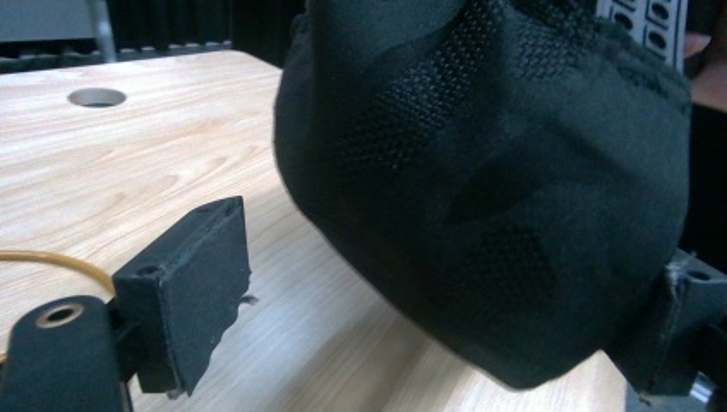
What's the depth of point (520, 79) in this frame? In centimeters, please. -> Maybe 6.8 centimeters.
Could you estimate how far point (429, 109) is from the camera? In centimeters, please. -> 7.1 centimeters or so.
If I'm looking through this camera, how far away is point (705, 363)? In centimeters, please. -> 6.6 centimeters from the camera.
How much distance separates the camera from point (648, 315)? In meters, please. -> It's roughly 0.069 meters from the lens.
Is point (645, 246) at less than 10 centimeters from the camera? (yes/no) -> yes
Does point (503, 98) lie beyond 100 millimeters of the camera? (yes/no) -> no
